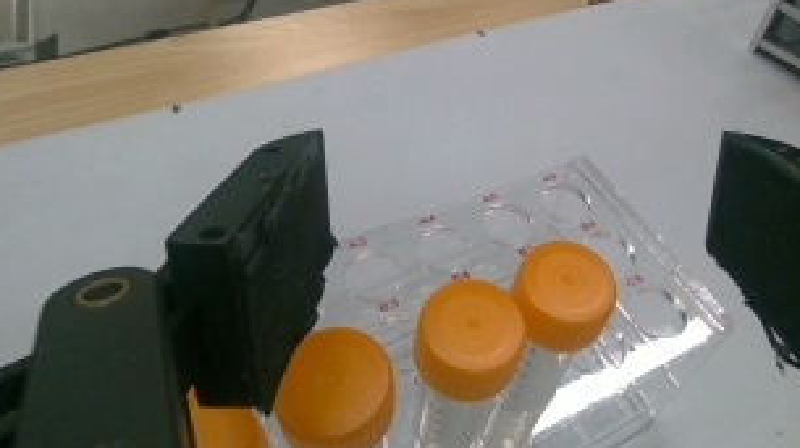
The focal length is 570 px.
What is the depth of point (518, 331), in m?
0.107
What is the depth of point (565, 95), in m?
0.357
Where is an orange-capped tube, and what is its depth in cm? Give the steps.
Pixel: (468, 347)
Edge pixels: (420, 376), (509, 378)
Span in the image = √((509 - 420)² + (378 - 376)²) = 89 px
Actual span ≈ 1.7 cm
Depth = focal length × actual span / span in the image = 570 × 1.7 / 89 = 10.9 cm
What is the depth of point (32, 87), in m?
0.348
